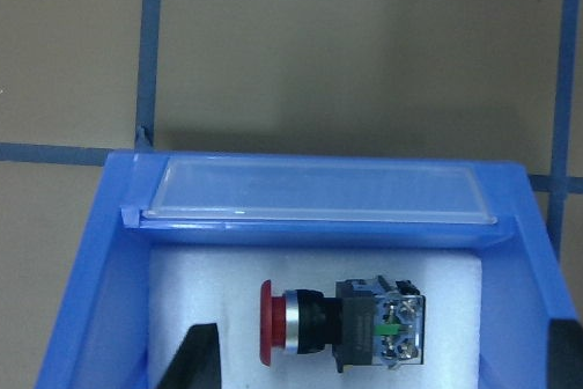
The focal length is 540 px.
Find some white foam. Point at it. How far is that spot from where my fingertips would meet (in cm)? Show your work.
Where the fingertips would meet: at (379, 334), depth ≈ 16.0 cm
White foam: at (201, 284), depth ≈ 26.8 cm
Forward = object depth - fingertip depth = 26.8 - 16.0 = 10.8 cm
Right of the fingertips ≈ -8.0 cm
Down from the fingertips ≈ 1.4 cm
Total distance = sqrt(forward^2 + right^2 + down^2) = sqrt(10.8^2 + (-8.0)^2 + 1.4^2) = 13.5 cm
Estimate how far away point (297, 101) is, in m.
0.301
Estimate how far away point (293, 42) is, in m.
0.299
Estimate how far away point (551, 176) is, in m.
0.315
